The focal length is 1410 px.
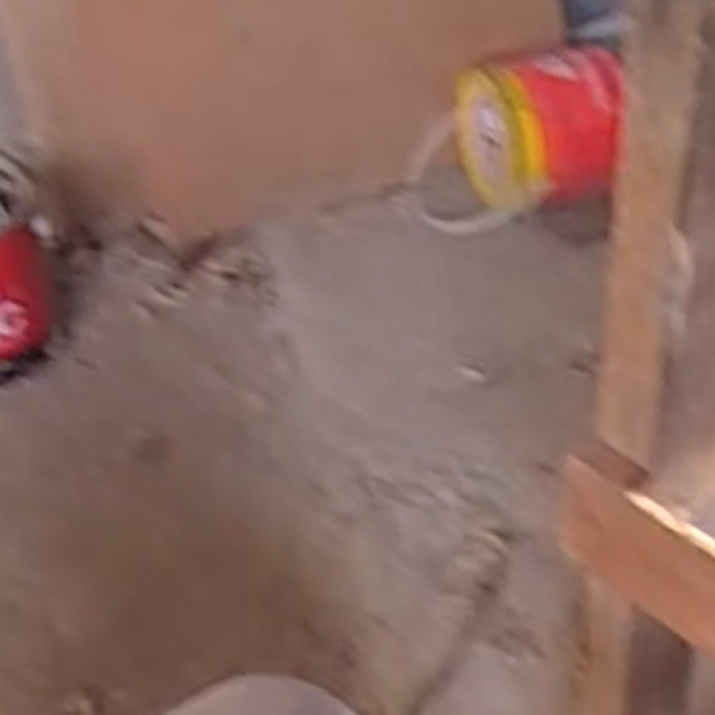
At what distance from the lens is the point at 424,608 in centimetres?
106.7

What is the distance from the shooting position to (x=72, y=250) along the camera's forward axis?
1518 mm

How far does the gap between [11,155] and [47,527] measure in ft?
1.870

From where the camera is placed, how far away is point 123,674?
3.523 feet

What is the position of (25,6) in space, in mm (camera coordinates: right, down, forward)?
(-337, -358, 1467)

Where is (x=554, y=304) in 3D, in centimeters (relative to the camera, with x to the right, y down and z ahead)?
(18.5, -5.0, 131.9)

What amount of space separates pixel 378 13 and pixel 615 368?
93.8 cm

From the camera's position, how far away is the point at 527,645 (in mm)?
1022

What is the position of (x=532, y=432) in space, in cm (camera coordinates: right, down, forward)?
(14.7, 6.3, 118.1)

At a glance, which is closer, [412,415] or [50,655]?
[50,655]

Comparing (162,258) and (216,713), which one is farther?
(162,258)

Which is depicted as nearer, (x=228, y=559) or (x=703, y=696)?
(x=703, y=696)

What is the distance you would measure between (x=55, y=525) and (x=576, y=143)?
0.629 m

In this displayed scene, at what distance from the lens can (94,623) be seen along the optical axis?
3.665 feet

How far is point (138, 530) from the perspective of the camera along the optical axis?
1.179 m

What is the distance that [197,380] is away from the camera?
1.297m

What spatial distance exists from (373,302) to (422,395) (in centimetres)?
13.6

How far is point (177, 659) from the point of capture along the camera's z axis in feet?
3.530

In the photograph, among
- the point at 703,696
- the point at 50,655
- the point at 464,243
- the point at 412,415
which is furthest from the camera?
the point at 464,243

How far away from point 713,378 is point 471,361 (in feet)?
2.278

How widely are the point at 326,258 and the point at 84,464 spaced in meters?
0.328

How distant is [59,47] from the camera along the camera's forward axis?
4.899 feet

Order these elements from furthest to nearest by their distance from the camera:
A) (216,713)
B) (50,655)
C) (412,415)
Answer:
(412,415)
(50,655)
(216,713)
